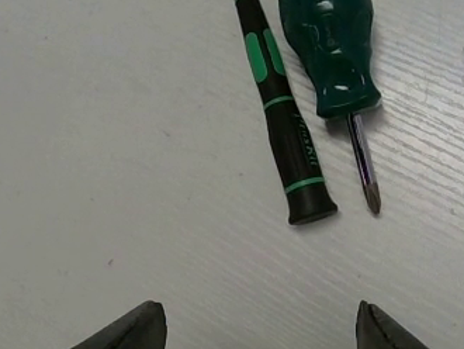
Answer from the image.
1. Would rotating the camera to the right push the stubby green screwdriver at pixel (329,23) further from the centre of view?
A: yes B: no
B: no
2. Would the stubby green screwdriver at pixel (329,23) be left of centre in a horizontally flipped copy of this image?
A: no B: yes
B: yes
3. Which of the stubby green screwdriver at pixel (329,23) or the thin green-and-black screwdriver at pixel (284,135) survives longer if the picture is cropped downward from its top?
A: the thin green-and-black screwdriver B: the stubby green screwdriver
A: the thin green-and-black screwdriver
